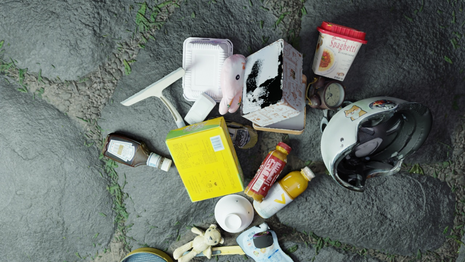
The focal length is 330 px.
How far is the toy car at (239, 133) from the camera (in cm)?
93.5
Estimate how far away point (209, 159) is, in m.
0.874
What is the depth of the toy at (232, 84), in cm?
87.5
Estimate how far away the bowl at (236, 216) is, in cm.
96.8
